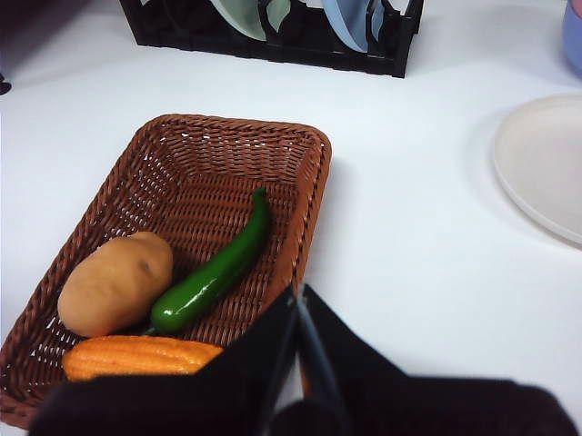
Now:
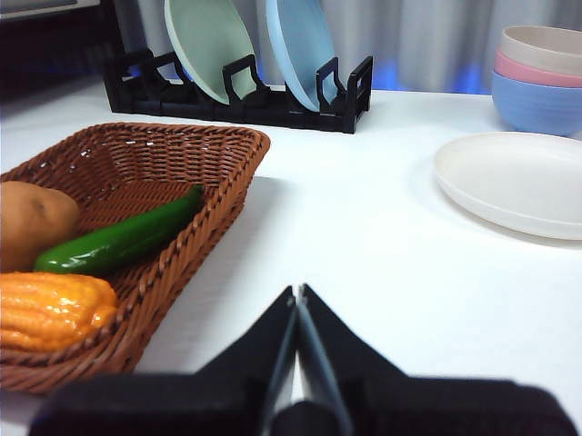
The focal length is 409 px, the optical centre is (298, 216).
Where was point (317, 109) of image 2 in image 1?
[365, 50]
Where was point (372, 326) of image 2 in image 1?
[436, 352]
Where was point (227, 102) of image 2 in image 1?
[264, 38]
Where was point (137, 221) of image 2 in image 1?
[225, 258]
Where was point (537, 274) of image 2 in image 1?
out of view
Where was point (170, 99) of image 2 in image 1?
[198, 27]
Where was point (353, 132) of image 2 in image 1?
[403, 75]
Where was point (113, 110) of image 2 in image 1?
[138, 43]
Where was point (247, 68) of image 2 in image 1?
out of view
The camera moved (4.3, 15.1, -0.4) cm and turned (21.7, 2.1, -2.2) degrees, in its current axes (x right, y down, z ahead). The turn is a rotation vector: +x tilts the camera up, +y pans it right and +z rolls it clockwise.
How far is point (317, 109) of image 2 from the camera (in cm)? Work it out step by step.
In image 1: (365, 50)
Lens distortion: small
Without the rotation = (365, 50) rotated by (-21.7, -2.1, 2.2) degrees = (348, 216)
Shift in y = 216 − 109 = 107 px
Pixels from centre = 216 − 216 = 0 px
Depth = (focal length × move down − pixels from centre × move ahead) / shift = (409 × 15.1 − 0 × (-0.4)) / 107 = (6175.9 − 0) / 107 = 6175.9 / 107 = 57.7 cm
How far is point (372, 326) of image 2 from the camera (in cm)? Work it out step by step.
In image 1: (436, 352)
Lens distortion: small
Without the rotation = (436, 352) rotated by (-21.7, -2.1, 2.2) degrees = (440, 564)
Shift in y = 564 − 326 = 238 px
Pixels from centre = 564 − 216 = 348 px
Depth = (focal length × move down − pixels from centre × move ahead) / shift = (409 × 15.1 − 348 × (-0.4)) / 238 = (6175.9 − (-139.2)) / 238 = 6315.1 / 238 = 26.5 cm
